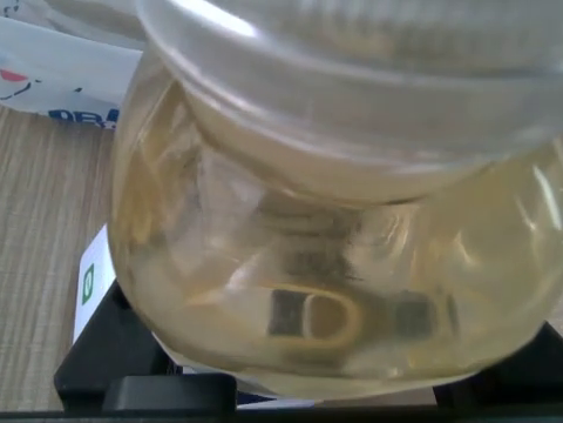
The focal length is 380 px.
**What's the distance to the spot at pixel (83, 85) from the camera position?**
0.226 metres

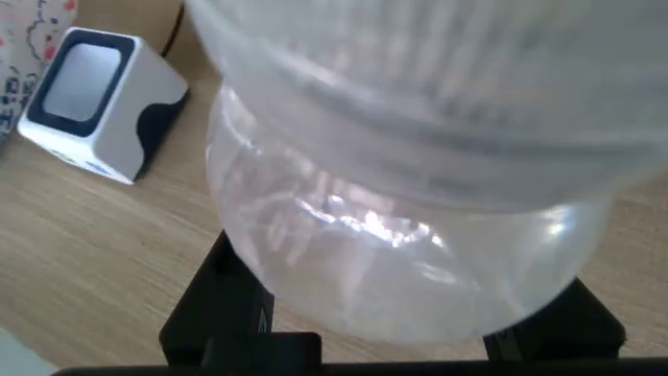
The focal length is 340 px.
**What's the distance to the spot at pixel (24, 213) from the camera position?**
0.333 metres

